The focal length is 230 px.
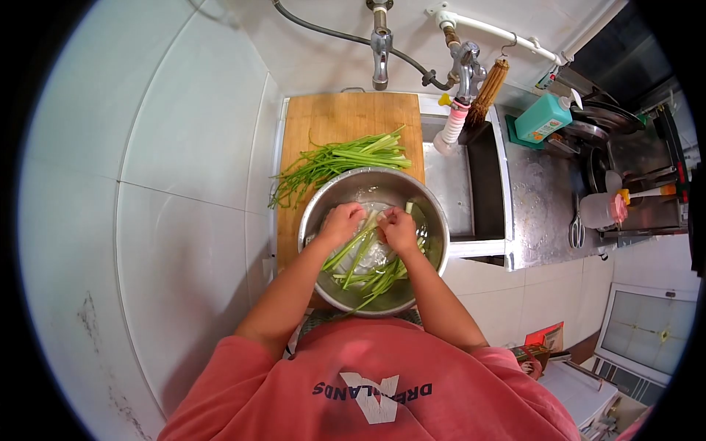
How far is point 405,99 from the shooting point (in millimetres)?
544

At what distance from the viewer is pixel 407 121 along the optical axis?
542 millimetres

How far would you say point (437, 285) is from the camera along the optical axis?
1.157ft

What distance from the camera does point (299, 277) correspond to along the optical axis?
35.1 centimetres

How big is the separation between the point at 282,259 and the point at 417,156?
41.7cm

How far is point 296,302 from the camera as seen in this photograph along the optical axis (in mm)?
336

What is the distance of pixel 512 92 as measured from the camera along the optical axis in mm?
498

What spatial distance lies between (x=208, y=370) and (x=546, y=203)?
88.2cm

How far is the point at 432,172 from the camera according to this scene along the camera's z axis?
762 mm

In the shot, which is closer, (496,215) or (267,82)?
(267,82)

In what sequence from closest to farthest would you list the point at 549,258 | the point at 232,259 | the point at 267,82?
the point at 232,259
the point at 267,82
the point at 549,258

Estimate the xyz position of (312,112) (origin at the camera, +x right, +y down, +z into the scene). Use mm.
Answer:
(-138, -288, 544)

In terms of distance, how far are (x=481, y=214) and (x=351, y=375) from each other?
659 mm

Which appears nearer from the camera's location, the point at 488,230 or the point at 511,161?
the point at 511,161

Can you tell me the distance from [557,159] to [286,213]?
0.905 m

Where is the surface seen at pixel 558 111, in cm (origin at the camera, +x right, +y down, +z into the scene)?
(49.2, -27.7, 35.6)

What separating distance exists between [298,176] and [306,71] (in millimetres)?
282

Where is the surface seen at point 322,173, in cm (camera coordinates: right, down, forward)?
(-9.4, -10.8, 49.7)

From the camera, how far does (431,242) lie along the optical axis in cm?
48.1

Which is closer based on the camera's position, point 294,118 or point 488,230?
point 294,118

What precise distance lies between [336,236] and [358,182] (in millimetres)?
135

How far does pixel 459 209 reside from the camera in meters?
0.733

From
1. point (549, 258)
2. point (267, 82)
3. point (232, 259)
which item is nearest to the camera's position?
point (232, 259)
